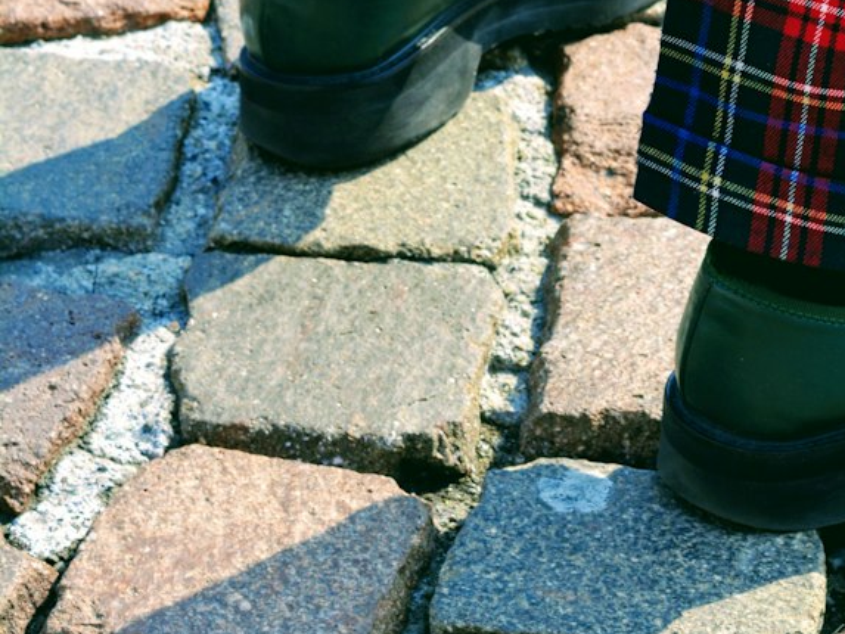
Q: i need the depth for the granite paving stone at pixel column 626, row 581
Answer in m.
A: I'd estimate 1.30 m.
